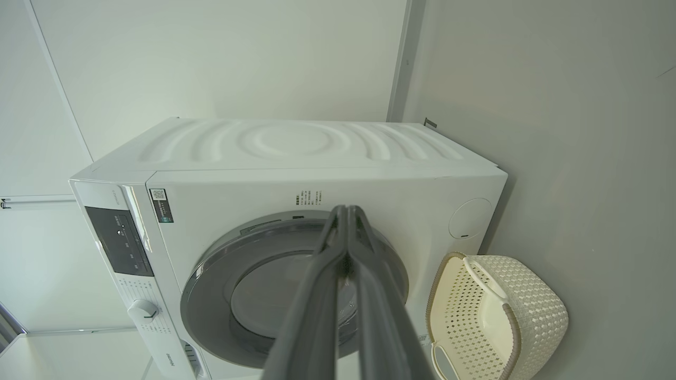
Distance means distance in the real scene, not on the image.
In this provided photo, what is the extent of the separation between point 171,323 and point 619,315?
780 millimetres

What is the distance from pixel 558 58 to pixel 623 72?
13.8 centimetres

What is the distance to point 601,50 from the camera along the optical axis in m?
0.41

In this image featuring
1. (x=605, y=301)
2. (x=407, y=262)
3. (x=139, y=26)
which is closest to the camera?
(x=605, y=301)

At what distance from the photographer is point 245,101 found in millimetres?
881

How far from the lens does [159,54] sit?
777 millimetres

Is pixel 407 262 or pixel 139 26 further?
pixel 139 26

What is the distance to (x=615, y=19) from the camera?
1.249 ft

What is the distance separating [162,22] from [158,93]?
0.670 feet

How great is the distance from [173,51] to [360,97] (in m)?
0.60

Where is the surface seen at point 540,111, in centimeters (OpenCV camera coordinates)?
(41.7, -19.7, 52.2)

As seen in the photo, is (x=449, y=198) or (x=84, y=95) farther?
(x=84, y=95)

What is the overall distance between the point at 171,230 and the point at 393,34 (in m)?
0.85

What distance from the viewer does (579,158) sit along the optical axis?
1.442ft

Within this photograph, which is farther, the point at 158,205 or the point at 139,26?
the point at 139,26

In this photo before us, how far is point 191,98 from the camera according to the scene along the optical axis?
0.85 meters

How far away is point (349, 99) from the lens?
0.92 m

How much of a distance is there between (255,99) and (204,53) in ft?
0.64

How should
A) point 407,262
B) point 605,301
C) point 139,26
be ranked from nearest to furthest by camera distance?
point 605,301 < point 407,262 < point 139,26

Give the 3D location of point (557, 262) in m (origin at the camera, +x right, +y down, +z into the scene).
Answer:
(0.404, 0.101, 0.464)

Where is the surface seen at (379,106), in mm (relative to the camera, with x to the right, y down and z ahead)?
(151, -365, 940)

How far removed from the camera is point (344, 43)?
82.5 centimetres

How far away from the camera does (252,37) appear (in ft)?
2.59
